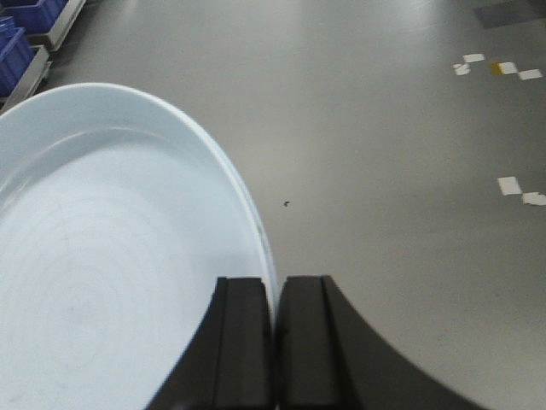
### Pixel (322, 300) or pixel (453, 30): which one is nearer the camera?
pixel (322, 300)

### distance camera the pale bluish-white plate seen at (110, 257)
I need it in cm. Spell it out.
seventeen centimetres

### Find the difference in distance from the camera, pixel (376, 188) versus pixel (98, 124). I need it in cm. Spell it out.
one hundred twenty-five centimetres

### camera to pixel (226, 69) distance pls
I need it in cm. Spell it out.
two hundred centimetres

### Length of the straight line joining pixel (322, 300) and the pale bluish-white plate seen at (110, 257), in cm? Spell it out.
ten centimetres

